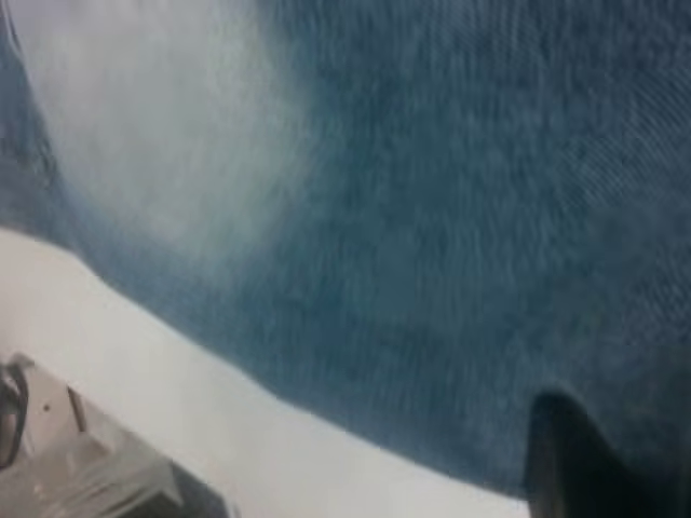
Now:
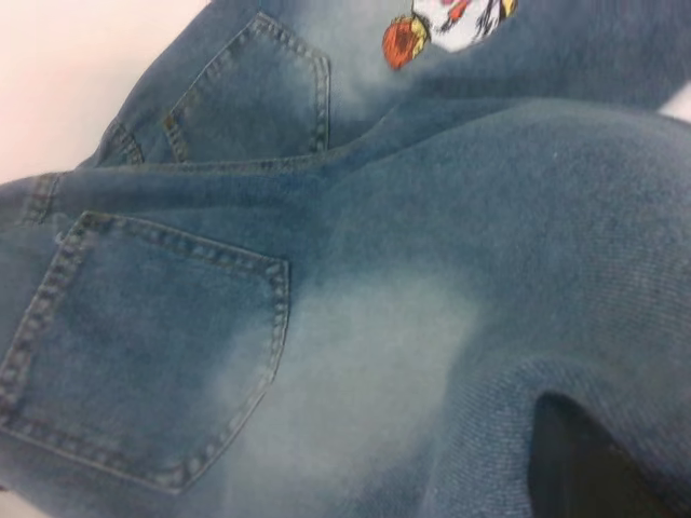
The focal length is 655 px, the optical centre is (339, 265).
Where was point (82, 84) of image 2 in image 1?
out of view
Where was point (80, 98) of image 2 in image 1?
out of view
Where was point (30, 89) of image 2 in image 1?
out of view
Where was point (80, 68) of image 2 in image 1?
out of view
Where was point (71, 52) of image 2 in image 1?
out of view
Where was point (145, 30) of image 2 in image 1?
out of view
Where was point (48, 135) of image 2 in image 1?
out of view
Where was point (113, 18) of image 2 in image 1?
out of view
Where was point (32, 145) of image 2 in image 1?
out of view
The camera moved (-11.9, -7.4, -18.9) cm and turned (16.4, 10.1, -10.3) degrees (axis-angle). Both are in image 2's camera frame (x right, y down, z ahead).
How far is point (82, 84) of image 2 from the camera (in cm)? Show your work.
Match in image 1: out of view, so can't triangulate
Depth ≈ 56.1 cm
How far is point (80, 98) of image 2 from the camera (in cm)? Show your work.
Match in image 1: out of view, so can't triangulate
Depth ≈ 56.2 cm
